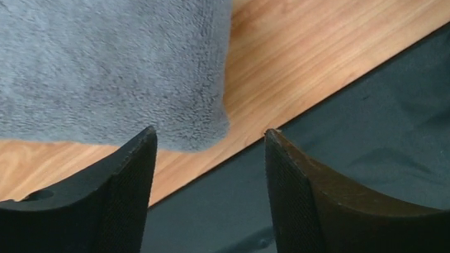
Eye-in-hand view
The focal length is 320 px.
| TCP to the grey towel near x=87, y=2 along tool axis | 6.3 centimetres |
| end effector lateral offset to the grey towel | 6.4 centimetres left |
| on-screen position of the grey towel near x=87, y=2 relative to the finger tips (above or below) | above |
